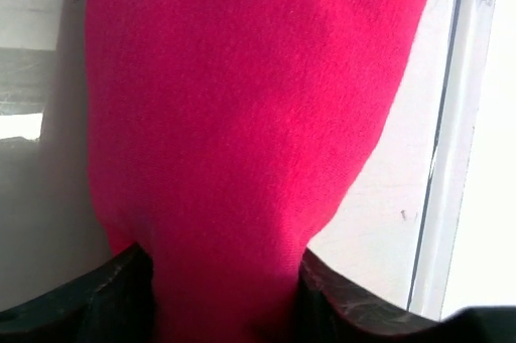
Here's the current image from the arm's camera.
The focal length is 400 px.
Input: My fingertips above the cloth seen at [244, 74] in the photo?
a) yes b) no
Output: b
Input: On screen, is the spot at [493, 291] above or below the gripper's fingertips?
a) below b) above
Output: a
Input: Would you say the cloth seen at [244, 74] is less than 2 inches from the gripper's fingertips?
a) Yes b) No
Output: b
